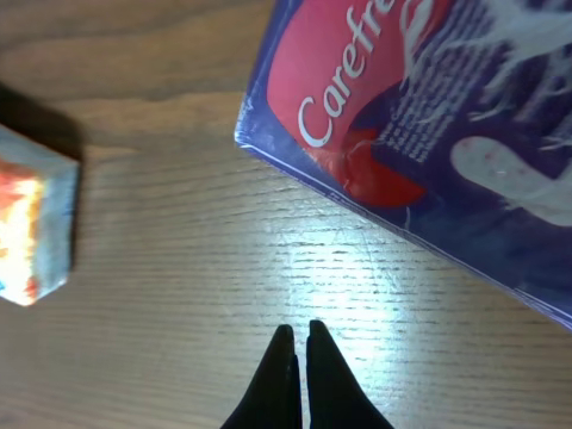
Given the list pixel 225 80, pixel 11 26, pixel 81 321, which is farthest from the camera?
pixel 81 321

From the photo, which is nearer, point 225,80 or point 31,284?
point 225,80

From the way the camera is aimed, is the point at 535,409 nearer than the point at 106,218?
Yes

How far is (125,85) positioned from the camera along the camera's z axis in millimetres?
160

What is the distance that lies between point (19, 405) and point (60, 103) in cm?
23.1

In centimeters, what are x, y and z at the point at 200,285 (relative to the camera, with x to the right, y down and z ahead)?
(-4.0, 3.4, 18.5)

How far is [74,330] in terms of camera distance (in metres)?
0.226

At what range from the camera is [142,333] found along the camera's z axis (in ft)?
0.687

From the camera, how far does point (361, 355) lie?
0.172 meters

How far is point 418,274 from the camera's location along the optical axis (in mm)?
150

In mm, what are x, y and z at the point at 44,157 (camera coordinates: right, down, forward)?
(-103, -24, 165)

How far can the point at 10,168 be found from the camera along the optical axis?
0.156 meters

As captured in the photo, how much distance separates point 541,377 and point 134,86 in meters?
0.200

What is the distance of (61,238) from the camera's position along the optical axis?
7.28 inches

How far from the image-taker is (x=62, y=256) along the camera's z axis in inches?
7.52

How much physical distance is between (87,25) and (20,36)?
0.036m

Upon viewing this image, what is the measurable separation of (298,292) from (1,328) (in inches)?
8.18
